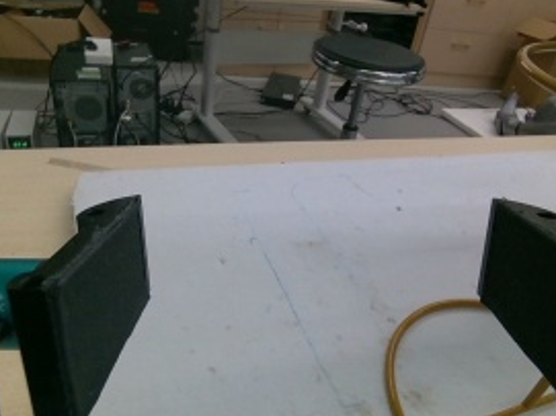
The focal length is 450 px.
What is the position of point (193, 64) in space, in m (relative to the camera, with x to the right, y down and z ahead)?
(-0.511, -0.871, 2.675)

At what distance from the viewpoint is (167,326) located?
0.882ft

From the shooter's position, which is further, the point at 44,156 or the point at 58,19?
the point at 58,19

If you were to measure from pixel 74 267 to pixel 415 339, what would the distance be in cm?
26.1

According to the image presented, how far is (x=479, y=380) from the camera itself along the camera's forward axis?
0.878 feet

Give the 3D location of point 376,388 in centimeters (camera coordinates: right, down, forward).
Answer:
(5.5, 10.2, 25.3)

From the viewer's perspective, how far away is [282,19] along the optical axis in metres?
2.37

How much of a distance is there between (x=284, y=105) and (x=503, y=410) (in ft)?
7.10

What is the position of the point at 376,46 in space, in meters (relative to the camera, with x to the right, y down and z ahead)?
(0.294, -0.486, 1.328)

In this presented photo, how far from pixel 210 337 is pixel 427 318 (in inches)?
5.78

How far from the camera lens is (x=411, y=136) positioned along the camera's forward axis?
2259 mm

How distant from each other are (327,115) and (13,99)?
4.828 ft

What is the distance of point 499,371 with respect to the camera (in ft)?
0.90

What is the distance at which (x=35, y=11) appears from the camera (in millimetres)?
2304

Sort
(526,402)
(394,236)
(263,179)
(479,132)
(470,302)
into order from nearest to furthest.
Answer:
(526,402) → (470,302) → (394,236) → (263,179) → (479,132)

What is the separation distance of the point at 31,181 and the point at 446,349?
37.3cm

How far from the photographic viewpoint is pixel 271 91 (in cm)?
236.8

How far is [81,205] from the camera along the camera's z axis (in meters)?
0.36

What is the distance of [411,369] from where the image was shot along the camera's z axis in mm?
267

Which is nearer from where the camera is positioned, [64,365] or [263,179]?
[64,365]

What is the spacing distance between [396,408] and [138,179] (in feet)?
0.92

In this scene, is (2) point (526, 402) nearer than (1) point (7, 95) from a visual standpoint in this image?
Yes

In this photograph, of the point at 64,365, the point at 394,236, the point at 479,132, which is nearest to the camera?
the point at 64,365
